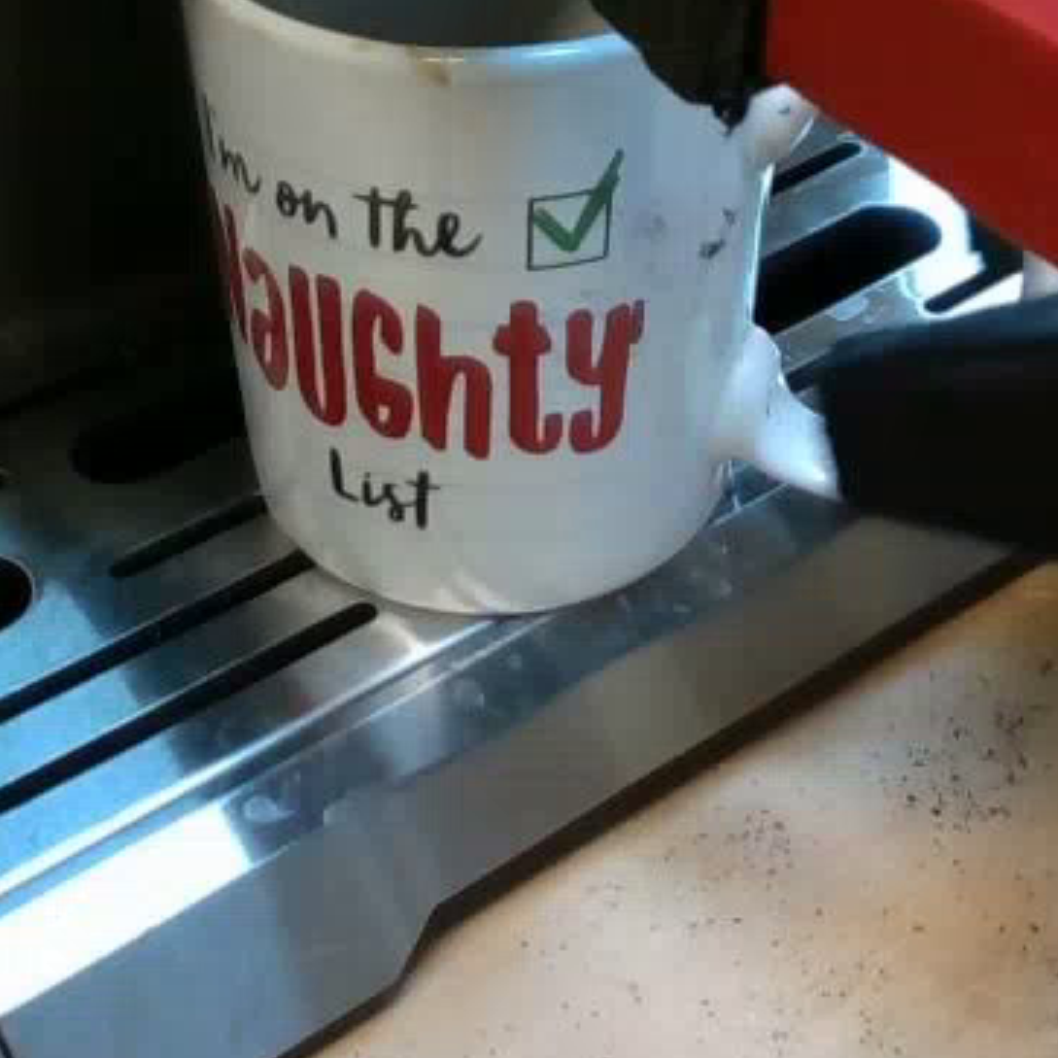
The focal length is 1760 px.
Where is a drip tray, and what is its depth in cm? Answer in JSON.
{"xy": [187, 779], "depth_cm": 24.9}
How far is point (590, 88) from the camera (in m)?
0.205
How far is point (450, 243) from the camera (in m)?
0.220
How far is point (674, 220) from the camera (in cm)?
22.5
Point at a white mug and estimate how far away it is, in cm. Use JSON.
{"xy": [491, 240], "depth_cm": 21.9}
